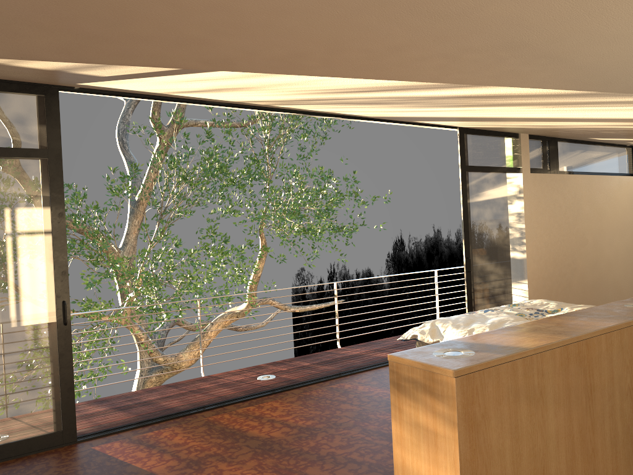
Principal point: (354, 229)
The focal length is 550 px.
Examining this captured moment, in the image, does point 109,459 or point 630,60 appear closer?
point 630,60

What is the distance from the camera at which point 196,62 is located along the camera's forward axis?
265cm

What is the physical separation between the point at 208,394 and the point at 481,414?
363cm

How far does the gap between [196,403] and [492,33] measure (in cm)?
374

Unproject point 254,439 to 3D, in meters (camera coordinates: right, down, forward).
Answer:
(-0.68, 1.43, 3.72)

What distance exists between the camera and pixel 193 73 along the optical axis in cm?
291

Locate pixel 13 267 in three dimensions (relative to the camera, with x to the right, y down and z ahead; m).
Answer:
(-2.26, 0.25, 3.62)

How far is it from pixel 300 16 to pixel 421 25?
473 mm

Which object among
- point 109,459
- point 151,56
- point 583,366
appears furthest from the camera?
point 109,459

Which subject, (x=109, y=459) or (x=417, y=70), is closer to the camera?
(x=417, y=70)

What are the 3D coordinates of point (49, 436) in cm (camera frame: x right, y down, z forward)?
(-208, 140, 371)

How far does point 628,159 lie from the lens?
858 cm

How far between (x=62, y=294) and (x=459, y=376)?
3.17 meters

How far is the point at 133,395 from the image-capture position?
4856mm

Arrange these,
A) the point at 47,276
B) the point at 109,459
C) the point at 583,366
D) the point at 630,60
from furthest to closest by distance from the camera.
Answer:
the point at 47,276, the point at 109,459, the point at 630,60, the point at 583,366

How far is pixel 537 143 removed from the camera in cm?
707

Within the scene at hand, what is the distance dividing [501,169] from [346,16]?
4879 mm

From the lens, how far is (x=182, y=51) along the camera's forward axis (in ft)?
8.25

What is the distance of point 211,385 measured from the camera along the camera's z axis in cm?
505

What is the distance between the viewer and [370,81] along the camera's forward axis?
2.90 meters

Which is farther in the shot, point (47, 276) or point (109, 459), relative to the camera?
point (47, 276)

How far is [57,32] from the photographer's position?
2.35 metres

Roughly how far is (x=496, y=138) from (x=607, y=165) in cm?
264
